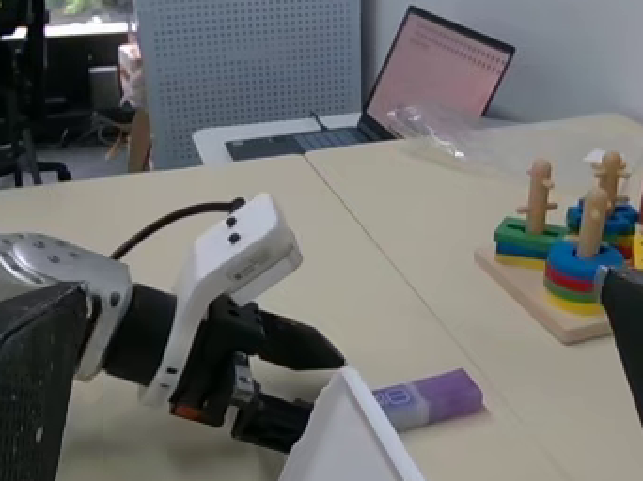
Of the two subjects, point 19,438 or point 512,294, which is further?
point 512,294

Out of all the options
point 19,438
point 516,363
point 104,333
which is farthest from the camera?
point 516,363

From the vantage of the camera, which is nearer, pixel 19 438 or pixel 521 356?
pixel 19 438

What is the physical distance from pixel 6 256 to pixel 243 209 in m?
0.12

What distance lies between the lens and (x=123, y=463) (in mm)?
386

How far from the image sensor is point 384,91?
4.363ft

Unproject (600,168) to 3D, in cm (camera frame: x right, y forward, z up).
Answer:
(20.3, 55.2, 5.3)

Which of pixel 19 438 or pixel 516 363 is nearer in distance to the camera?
pixel 19 438

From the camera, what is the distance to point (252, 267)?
35.2 centimetres

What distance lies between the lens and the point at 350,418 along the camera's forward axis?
0.30m

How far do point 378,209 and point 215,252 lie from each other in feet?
1.16

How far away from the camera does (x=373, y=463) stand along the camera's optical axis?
10.96 inches

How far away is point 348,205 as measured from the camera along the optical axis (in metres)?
0.70

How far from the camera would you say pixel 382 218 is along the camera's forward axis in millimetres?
675

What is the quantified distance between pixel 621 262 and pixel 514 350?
96mm

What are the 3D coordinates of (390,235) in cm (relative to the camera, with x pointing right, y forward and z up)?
(5.8, 64.2, 0.4)

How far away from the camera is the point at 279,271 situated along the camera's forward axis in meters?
0.36

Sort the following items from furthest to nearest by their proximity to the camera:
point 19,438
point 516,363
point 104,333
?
point 516,363
point 104,333
point 19,438

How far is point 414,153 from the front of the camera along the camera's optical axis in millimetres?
829

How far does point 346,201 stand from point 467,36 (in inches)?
21.54

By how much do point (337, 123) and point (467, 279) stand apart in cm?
89.8

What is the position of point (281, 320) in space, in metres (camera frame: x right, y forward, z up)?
(-0.022, 0.396, -0.043)

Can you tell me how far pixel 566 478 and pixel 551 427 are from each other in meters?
0.04
